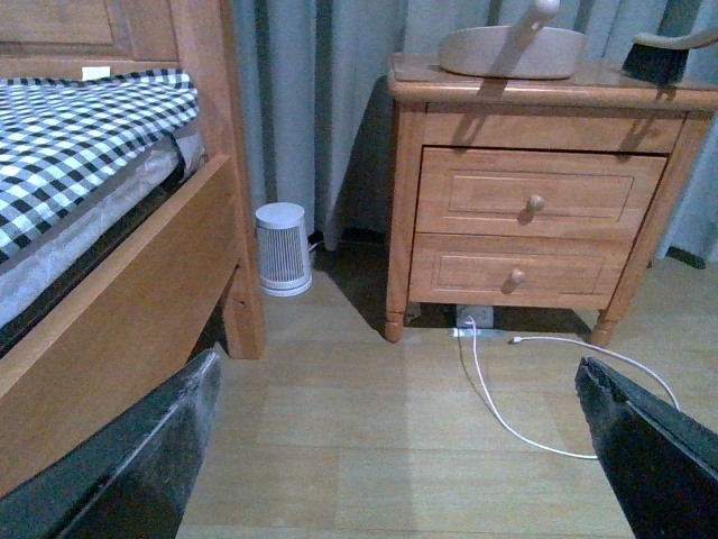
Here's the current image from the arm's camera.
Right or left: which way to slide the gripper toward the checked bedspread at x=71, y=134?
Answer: Left
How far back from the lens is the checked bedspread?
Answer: 14.5 inches
